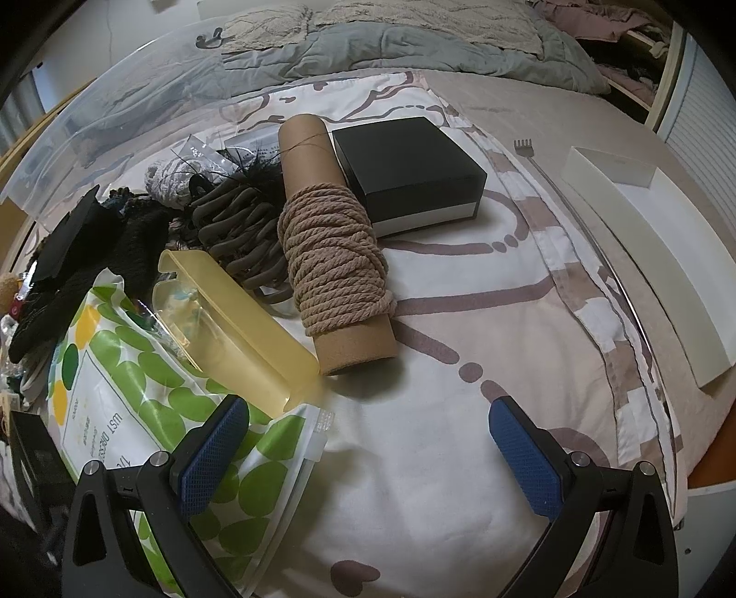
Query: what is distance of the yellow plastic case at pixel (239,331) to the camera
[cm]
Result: 12.3
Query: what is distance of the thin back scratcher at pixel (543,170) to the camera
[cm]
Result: 27.0
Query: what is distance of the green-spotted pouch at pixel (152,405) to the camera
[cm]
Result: 7.7
